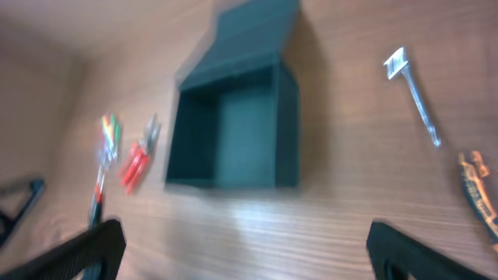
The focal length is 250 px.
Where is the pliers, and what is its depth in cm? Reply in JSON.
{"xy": [135, 166], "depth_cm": 57.3}
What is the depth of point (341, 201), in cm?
33.3
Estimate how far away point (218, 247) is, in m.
0.411
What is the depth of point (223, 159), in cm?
45.4
